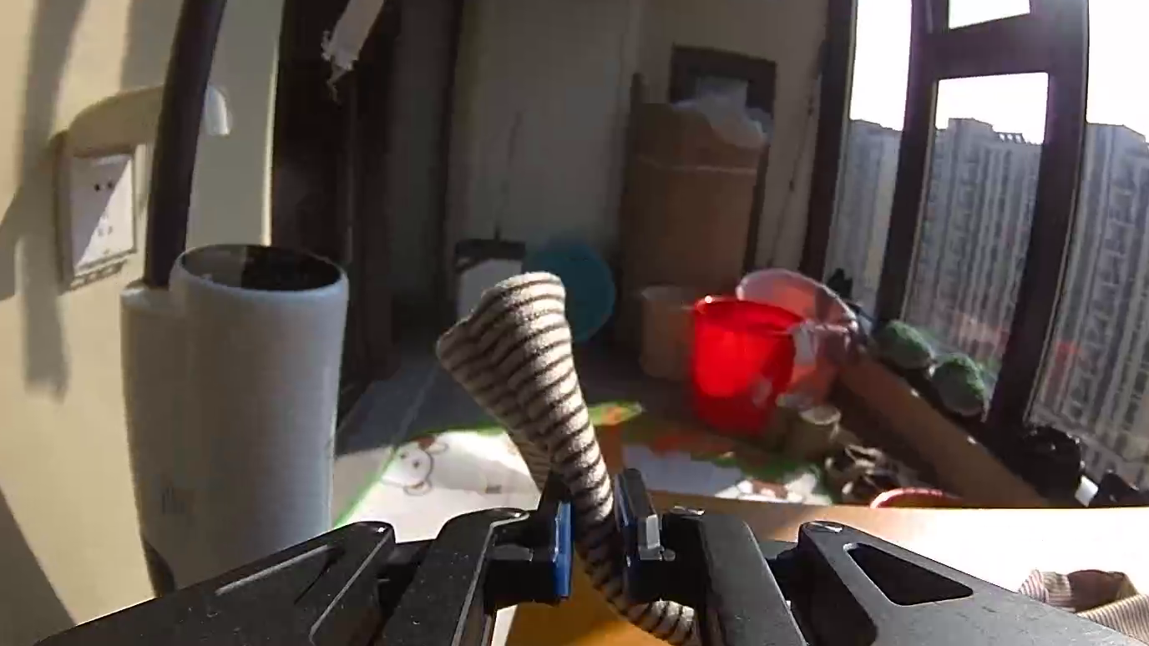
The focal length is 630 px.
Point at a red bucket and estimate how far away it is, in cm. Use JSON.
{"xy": [743, 339], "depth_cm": 162.6}
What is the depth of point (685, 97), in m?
2.316
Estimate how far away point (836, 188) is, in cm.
235.9
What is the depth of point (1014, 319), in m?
1.287
